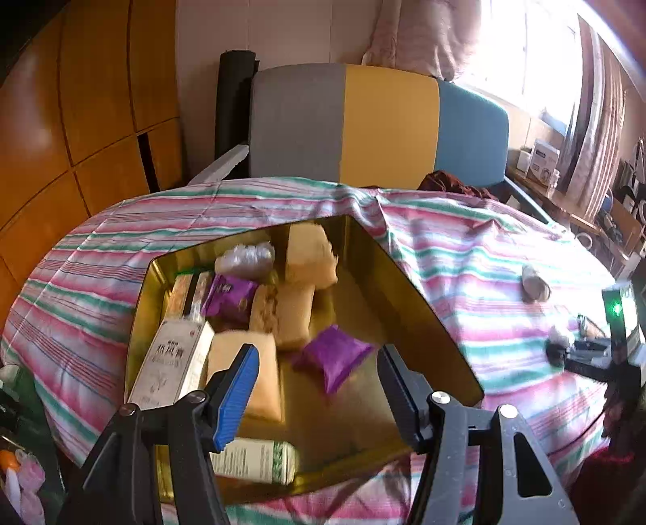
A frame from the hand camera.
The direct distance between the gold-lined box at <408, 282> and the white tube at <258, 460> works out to 202 millimetres.
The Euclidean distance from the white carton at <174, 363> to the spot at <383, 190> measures 560 millimetres.
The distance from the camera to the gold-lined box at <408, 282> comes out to 233 millimetres.
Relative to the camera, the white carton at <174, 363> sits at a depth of 163 millimetres.
